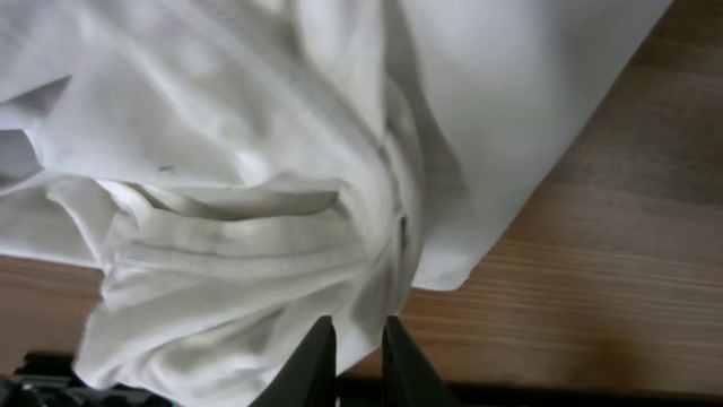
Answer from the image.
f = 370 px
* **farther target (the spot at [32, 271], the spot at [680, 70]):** the spot at [32, 271]
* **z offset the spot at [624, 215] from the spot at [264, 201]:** 0.043 metres
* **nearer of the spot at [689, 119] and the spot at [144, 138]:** the spot at [144, 138]
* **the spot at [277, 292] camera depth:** 0.158 metres
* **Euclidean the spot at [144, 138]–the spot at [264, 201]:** 0.053 metres
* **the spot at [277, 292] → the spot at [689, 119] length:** 0.201 metres
